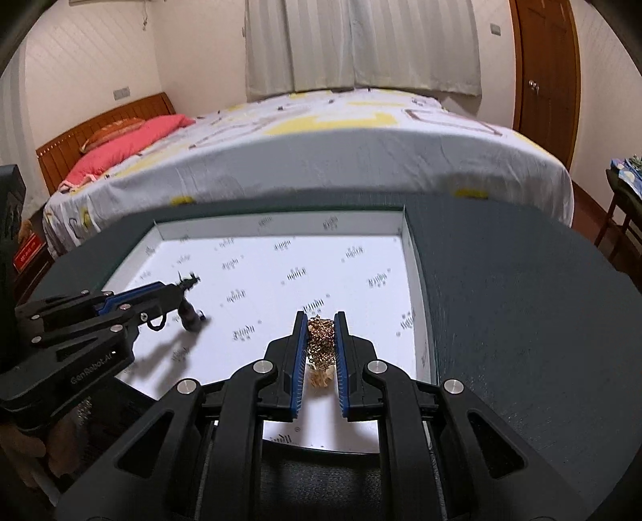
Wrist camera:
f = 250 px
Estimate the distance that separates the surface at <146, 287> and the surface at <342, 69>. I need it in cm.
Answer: About 172.9 cm
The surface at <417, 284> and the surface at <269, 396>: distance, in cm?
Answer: About 14.3 cm
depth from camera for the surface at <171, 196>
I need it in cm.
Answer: About 48.1 cm
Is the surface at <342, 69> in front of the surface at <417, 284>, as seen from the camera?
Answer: No
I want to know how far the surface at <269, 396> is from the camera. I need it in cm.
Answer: About 6.6 cm
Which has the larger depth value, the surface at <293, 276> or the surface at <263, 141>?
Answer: The surface at <263, 141>
